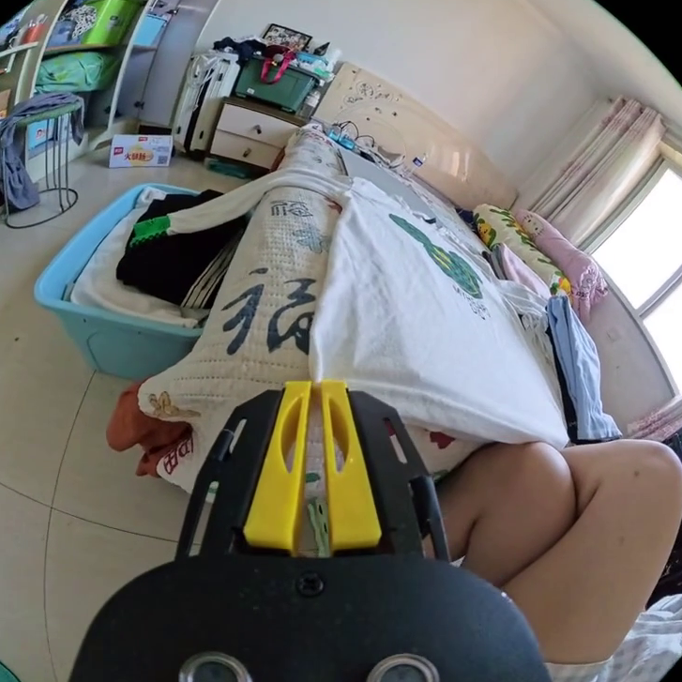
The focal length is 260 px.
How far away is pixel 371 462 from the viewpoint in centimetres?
7.7

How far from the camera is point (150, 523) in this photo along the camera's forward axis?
1.172 ft

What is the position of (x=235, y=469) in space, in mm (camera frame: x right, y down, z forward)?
(-32, 39, 70)

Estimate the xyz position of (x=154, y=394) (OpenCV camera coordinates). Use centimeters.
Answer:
(-17.2, 4.5, 20.1)

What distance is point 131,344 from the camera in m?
0.384

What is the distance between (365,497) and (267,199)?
0.483 metres

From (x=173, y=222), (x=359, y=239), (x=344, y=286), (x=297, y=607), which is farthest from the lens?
(x=173, y=222)

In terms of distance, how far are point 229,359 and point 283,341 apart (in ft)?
0.148

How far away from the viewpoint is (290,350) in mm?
200

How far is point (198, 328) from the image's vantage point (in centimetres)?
39.5

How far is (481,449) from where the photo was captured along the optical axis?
0.352 m

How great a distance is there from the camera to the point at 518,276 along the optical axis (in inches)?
34.98

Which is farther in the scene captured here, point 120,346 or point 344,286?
point 120,346

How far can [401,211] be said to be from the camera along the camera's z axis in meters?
0.681

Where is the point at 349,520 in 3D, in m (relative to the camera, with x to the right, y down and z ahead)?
(0.003, 0.047, 0.059)

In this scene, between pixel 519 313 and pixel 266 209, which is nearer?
pixel 266 209

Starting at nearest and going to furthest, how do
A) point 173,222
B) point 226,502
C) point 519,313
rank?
point 226,502 → point 173,222 → point 519,313

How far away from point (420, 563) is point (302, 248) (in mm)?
311

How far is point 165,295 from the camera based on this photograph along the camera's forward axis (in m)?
0.451

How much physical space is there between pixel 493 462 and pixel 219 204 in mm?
698

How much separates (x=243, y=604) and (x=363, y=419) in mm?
71

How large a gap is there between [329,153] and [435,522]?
131.7cm

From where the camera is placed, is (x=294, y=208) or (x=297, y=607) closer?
(x=297, y=607)
